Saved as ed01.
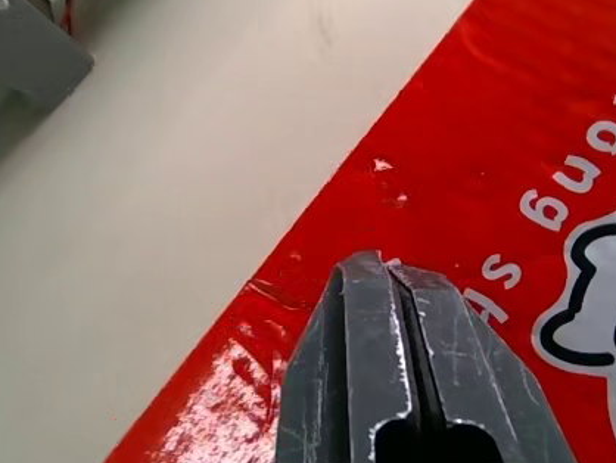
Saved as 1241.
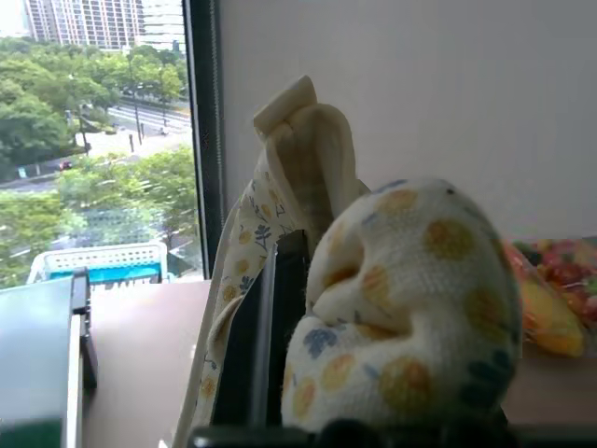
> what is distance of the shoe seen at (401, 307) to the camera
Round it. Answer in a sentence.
Its depth is about 6 cm.
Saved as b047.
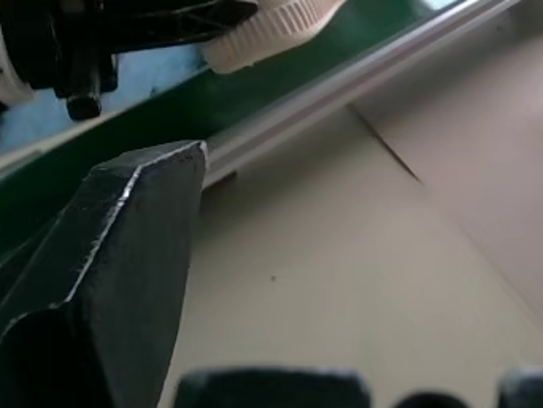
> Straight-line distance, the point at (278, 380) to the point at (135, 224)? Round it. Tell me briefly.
Roughly 3 cm.
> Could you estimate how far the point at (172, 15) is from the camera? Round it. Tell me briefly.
Estimated at 29 cm.
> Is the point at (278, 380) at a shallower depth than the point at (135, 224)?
yes
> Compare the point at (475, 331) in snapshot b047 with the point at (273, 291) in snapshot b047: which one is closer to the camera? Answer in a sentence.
The point at (475, 331) in snapshot b047 is nearer.
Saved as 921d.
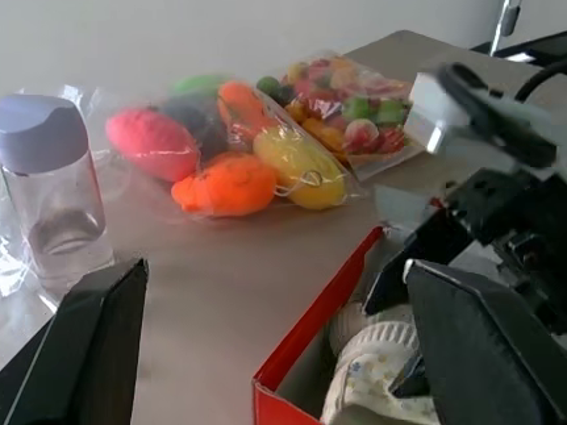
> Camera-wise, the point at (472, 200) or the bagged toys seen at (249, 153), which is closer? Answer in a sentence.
The closer one is the point at (472, 200).
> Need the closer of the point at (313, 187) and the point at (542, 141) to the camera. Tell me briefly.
Going with the point at (542, 141).
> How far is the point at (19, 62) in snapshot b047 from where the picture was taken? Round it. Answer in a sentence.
The point at (19, 62) in snapshot b047 sits about 29 cm away.
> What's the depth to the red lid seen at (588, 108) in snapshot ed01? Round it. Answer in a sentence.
The camera is 11 cm from the red lid seen at (588, 108) in snapshot ed01.
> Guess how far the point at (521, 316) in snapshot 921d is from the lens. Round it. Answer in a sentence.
That's 8 cm.
